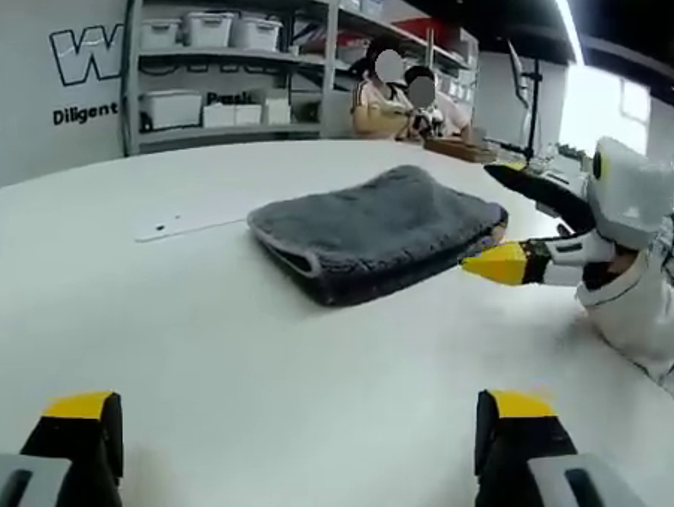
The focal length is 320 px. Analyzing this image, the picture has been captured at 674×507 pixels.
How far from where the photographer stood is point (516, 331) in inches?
9.03

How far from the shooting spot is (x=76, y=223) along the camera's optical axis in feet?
1.026

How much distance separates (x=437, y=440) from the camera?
13.9cm

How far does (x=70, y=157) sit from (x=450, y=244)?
2.569 m

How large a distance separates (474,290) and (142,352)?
0.279 m

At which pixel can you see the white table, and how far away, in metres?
[186, 347], 0.175 metres

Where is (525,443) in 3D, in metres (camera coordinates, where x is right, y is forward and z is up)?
(0.058, 0.069, -0.055)

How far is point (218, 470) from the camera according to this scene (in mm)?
110

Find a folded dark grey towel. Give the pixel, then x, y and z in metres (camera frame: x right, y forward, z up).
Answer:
(380, 231), at (0.043, 0.307, 0.022)

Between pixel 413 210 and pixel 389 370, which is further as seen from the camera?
pixel 413 210

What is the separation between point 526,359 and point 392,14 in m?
4.609

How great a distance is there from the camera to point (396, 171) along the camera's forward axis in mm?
436

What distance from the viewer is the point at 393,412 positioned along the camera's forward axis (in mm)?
155

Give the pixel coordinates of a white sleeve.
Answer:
(664, 332)

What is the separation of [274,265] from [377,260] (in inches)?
3.69

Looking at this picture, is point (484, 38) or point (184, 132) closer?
point (184, 132)

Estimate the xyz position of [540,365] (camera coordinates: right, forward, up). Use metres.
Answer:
(0.157, 0.192, -0.082)

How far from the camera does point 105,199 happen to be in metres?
0.398

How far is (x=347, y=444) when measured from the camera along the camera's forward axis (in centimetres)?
13.4

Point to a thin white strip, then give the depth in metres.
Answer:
[186,220], 0.347 metres

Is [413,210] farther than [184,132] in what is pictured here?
No
